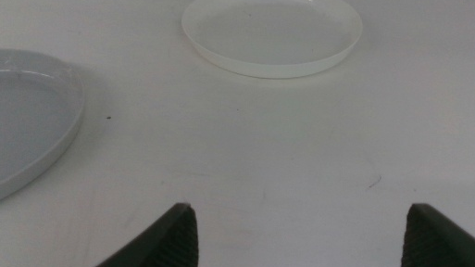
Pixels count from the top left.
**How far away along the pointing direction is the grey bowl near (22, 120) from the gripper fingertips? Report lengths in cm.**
20.8 cm from the fingertips.

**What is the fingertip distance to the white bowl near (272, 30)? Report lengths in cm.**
36.3 cm from the fingertips.

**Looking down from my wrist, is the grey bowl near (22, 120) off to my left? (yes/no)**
Yes.

